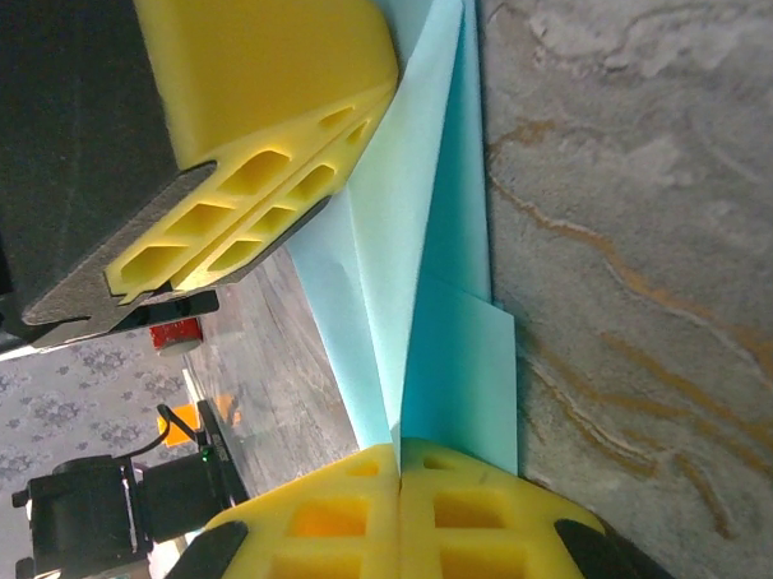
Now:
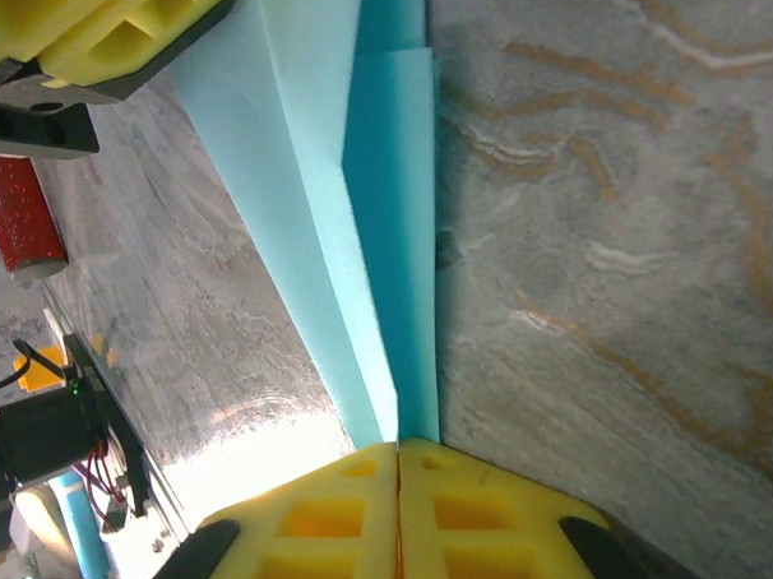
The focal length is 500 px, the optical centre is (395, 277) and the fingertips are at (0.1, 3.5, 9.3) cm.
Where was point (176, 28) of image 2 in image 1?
[280, 229]
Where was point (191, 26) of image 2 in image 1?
[293, 224]
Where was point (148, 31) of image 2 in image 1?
[257, 239]
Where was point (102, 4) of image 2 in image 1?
[217, 238]
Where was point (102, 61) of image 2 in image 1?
[220, 268]
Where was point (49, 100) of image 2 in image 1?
[179, 296]
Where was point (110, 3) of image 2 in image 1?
[223, 236]
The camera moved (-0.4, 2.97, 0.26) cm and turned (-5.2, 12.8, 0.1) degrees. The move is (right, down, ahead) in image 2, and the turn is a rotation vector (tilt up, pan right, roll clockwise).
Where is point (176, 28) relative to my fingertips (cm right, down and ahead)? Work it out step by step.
In image 1: (280, 229)
Lens distortion: small
Without the rotation = (280, 229) rotated by (5.2, -12.8, -0.1) degrees = (151, 177)
Disparity in y = 177 - 28 = 149 px
Pixels from centre = 177 - 277 = -100 px
Depth = (focal length * move down - pixels from centre * move ahead) / disparity = (500 * 2.97 - (-100) * 0.26) / 149 = (1485 - (-26)) / 149 = 1511 / 149 = 10.1 cm
Right of the camera = (x - centre x) * depth / focal length = (176 - 395) * 10.1 / 500 = -4.4 cm
Down from the camera = (y - centre y) * depth / focal length = (28 - 277) * 10.1 / 500 = -5.0 cm
From the fingertips = (right, down, depth) - fingertips = (-4.4, -5.0, 10.1) - (0.1, 3.5, 9.3) = (-4.5, -8.5, 0.8) cm
Between the fingers? no
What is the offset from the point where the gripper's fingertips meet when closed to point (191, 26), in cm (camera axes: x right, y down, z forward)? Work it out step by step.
In image 1: (293, 224)
Lens distortion: small
Without the rotation = (293, 224) rotated by (5.2, -12.8, -0.1) degrees = (166, 172)
Disparity in y = 172 - 26 = 146 px
Pixels from centre = 172 - 277 = -105 px
Depth = (focal length * move down - pixels from centre * move ahead) / disparity = (500 * 2.97 - (-105) * 0.26) / 146 = (1485 - (-27.3)) / 146 = 1512.3 / 146 = 10.4 cm
Right of the camera = (x - centre x) * depth / focal length = (191 - 395) * 10.4 / 500 = -4.2 cm
Down from the camera = (y - centre y) * depth / focal length = (26 - 277) * 10.4 / 500 = -5.2 cm
From the fingertips = (right, down, depth) - fingertips = (-4.2, -5.2, 10.4) - (0.1, 3.5, 9.3) = (-4.3, -8.7, 1.1) cm
Between the fingers? no
